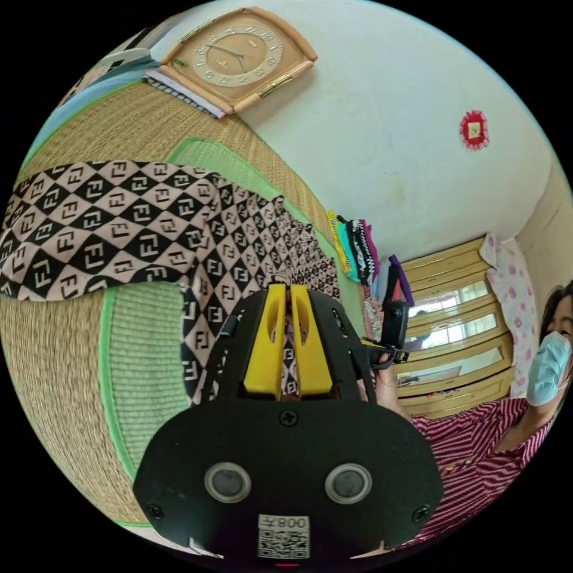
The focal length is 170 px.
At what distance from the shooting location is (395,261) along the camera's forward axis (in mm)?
1359

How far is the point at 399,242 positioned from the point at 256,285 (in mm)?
1599

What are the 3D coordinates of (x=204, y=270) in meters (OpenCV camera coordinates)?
(-0.112, -0.029, 0.202)

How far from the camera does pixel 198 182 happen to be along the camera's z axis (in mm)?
198

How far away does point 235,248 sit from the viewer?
267 mm

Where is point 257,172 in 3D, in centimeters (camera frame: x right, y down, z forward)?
(-9.4, -34.7, 40.6)

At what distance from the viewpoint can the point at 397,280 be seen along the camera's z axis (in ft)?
4.355

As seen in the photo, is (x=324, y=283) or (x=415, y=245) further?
(x=415, y=245)

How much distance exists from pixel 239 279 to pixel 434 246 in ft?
7.048

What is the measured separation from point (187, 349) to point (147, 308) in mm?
63

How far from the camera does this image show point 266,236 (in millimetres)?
354

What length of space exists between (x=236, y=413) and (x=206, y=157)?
1.370ft

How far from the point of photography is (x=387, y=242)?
1.348 metres

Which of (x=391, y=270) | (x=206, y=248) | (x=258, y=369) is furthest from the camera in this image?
(x=391, y=270)

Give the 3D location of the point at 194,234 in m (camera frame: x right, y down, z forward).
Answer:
(-0.128, -0.079, 0.196)

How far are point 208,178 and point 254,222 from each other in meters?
0.135

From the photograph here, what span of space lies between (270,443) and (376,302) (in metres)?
1.351

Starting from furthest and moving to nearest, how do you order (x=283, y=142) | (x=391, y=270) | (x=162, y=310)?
(x=391, y=270) > (x=283, y=142) > (x=162, y=310)

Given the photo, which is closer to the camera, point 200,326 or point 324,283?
point 200,326

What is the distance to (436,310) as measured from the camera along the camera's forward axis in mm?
1541

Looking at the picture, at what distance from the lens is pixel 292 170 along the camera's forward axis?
64.7cm

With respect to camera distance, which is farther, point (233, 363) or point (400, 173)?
point (400, 173)

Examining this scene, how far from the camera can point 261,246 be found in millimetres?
332
